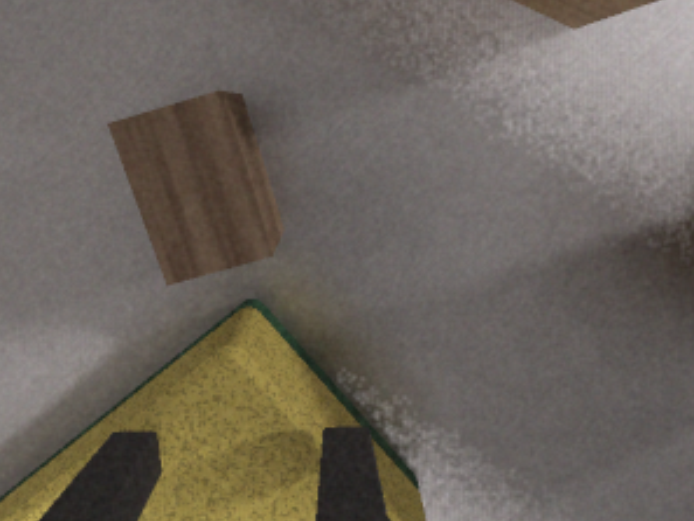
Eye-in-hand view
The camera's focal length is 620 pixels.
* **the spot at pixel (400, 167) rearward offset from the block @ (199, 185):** 3 centimeters
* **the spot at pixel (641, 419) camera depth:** 16 centimeters
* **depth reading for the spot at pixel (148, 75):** 14 centimeters
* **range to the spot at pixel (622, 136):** 15 centimeters
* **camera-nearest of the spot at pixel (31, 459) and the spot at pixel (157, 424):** the spot at pixel (157, 424)
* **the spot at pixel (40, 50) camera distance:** 14 centimeters
